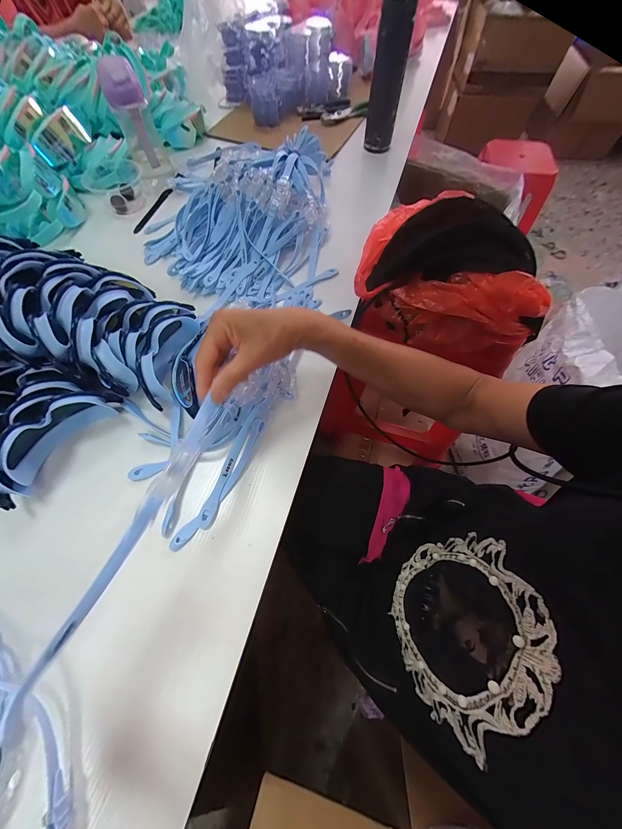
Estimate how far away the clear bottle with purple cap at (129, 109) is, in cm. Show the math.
Opposite edges: (105, 54), (162, 176)
Physical size ≈ 26.0 cm
Size in the image = √((162 - 105)² + (176 - 54)²) = 135 px
Focal length ≈ 290 px
Depth = focal length · physical size / size in the image = 290 · 26.0 / 135 = 55.9 cm
